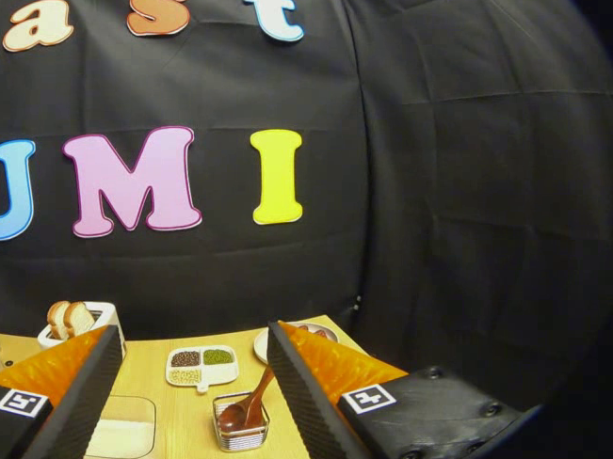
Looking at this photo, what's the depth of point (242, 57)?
approximately 80.5 cm
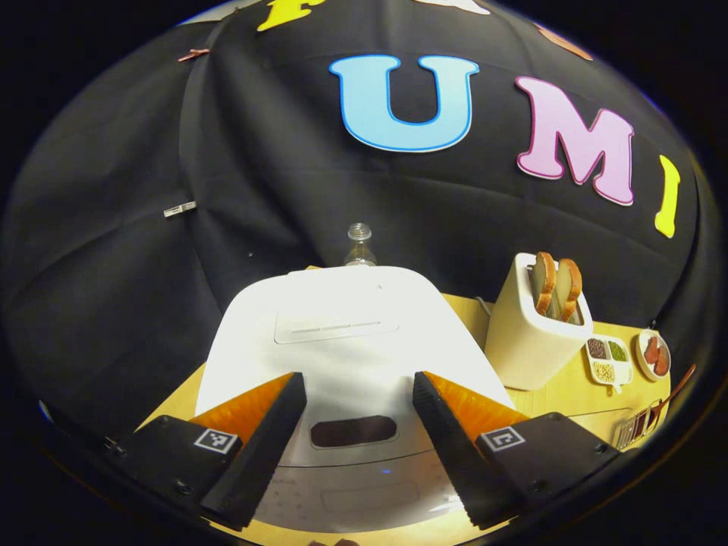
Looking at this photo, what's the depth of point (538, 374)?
approximately 25.9 cm
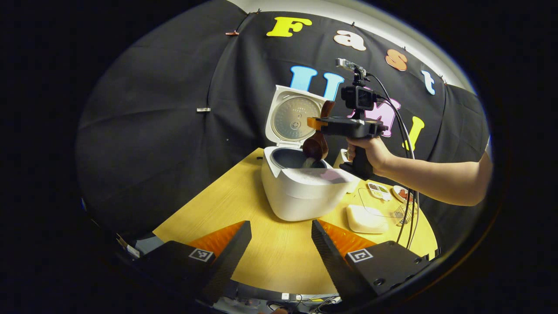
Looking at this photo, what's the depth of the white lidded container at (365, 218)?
approximately 37.7 cm
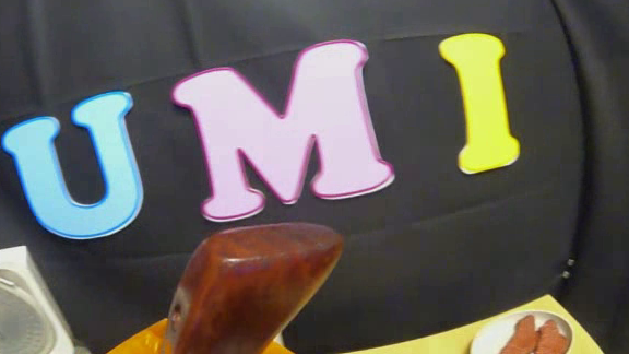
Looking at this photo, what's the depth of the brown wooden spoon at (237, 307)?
approximately 6.7 cm
